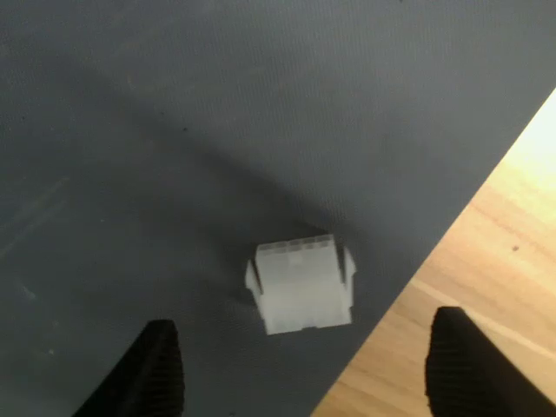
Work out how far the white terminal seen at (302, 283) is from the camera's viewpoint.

15.1 cm.

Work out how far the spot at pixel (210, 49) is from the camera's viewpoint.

14.0 cm.

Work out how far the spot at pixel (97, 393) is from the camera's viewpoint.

13.0 cm.

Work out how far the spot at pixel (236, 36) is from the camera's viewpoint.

13.8 cm.

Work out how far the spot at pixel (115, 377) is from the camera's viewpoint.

13.5 cm.

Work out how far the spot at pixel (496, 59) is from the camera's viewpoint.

13.9 cm.

